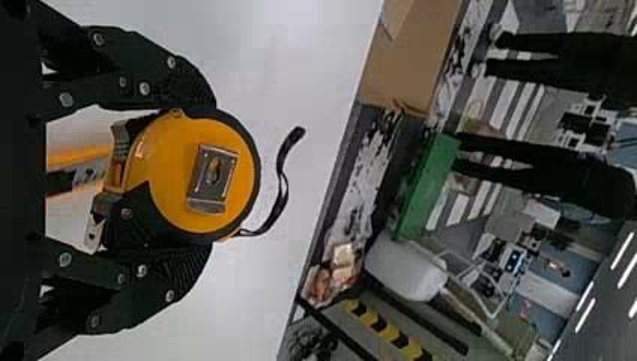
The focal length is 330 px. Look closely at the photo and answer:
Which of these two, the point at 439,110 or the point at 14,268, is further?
the point at 439,110

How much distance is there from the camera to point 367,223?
2310 millimetres

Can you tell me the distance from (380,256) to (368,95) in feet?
4.083

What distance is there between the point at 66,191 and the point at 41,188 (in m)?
0.173

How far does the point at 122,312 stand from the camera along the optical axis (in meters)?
0.120

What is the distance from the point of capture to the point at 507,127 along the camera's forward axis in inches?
170.82

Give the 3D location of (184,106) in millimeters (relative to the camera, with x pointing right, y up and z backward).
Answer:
(-66, 36, -160)

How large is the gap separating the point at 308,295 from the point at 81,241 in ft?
6.315

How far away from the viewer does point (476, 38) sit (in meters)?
2.558

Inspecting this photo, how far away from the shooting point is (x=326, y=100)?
42.2 cm

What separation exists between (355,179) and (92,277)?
6.303ft

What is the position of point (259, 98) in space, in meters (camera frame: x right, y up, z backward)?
(-0.063, 0.085, -0.344)

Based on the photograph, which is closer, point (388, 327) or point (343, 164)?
point (343, 164)

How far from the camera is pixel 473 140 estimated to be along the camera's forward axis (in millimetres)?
2956

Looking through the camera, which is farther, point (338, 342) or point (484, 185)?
point (484, 185)

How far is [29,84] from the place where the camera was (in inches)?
3.29

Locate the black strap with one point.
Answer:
[281, 187]

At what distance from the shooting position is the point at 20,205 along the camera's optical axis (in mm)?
82
